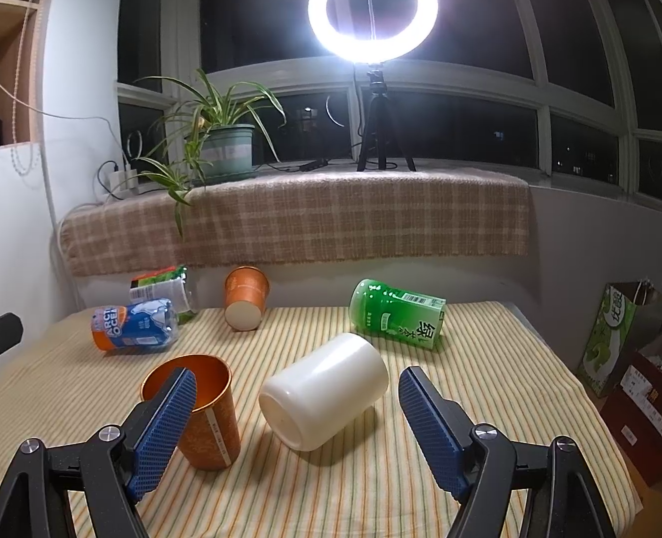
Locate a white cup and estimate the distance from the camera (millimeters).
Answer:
[323,397], 215 millimeters

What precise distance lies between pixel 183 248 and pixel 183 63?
1.006 meters

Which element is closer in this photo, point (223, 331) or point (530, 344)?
point (530, 344)

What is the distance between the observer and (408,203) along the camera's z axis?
1.503 ft

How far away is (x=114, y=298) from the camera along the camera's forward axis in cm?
52.6

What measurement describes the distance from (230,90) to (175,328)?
44.8cm

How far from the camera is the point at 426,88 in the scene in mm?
1050

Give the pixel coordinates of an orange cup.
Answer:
(199, 417)

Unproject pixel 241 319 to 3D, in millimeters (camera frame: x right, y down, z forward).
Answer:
(-122, 69, 403)

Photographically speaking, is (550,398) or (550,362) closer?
(550,398)

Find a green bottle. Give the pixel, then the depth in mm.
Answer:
(398, 313), 362 mm

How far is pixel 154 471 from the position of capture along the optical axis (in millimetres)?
63

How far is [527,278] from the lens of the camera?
0.500 metres

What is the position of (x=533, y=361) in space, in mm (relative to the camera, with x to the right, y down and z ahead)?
(256, 109, 311)

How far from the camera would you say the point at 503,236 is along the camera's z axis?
1.530 feet

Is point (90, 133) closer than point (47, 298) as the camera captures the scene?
No

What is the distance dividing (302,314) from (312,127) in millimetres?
929

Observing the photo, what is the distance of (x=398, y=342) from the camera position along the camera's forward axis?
1.248ft

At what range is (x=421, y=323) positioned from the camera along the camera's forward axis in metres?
0.348

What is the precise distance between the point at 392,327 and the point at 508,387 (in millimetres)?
160
